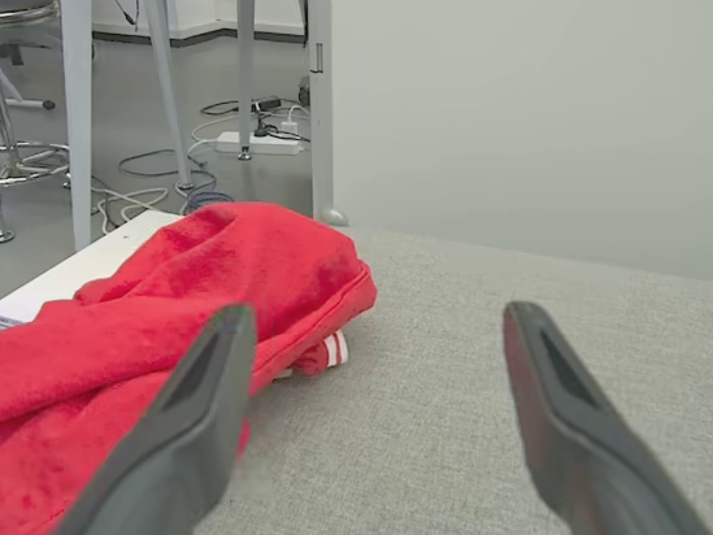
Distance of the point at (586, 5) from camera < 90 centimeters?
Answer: Yep.
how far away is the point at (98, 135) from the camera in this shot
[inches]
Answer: About 76.6 inches.
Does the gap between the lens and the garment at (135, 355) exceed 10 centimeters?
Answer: Yep.
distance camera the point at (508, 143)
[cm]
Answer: Somewhere near 72.2 centimeters.
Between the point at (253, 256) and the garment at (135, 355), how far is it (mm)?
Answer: Straight line: 70 millimeters.
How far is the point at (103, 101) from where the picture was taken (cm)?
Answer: Its depth is about 227.0 centimeters.
